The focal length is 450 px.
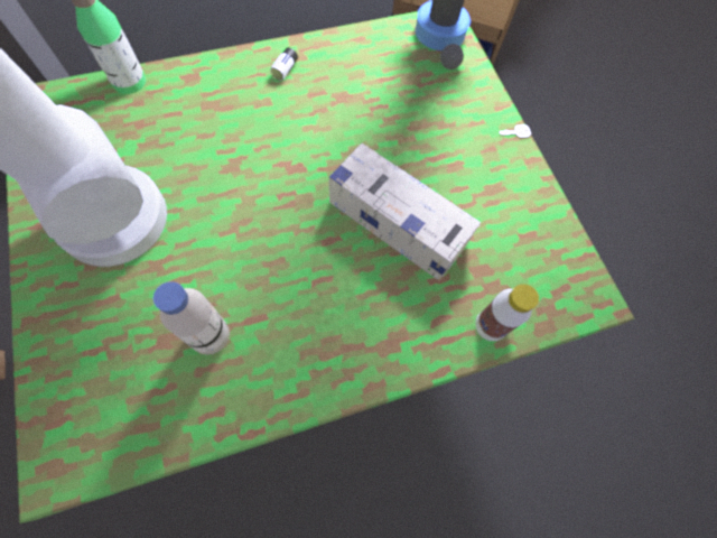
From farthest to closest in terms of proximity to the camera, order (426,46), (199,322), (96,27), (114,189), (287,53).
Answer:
(426,46) → (287,53) → (96,27) → (114,189) → (199,322)

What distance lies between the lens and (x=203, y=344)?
0.523 metres

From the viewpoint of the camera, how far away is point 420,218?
0.583 m

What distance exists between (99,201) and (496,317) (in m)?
0.475

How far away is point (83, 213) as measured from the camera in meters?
0.507

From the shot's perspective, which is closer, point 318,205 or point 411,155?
point 318,205

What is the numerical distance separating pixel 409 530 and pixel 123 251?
3.322 ft

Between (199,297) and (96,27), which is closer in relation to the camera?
(199,297)

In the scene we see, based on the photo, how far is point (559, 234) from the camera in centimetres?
65.9

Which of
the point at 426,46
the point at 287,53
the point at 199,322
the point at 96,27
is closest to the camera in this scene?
the point at 199,322

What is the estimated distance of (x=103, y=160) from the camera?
0.502 meters

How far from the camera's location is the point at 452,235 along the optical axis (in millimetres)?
575

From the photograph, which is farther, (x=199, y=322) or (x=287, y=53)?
(x=287, y=53)

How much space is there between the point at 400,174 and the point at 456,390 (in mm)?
883

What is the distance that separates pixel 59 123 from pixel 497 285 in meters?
0.548

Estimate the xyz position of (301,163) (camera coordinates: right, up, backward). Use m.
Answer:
(-0.086, 0.161, -0.685)

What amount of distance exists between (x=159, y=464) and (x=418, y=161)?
1.762 ft

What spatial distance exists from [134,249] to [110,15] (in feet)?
1.088

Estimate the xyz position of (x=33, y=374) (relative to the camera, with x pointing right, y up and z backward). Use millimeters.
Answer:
(-397, -129, -548)

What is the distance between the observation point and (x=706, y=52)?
6.232 feet

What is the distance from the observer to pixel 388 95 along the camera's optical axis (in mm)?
744

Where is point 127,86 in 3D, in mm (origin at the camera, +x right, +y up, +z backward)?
(-364, 286, -706)

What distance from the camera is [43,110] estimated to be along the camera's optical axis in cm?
42.6
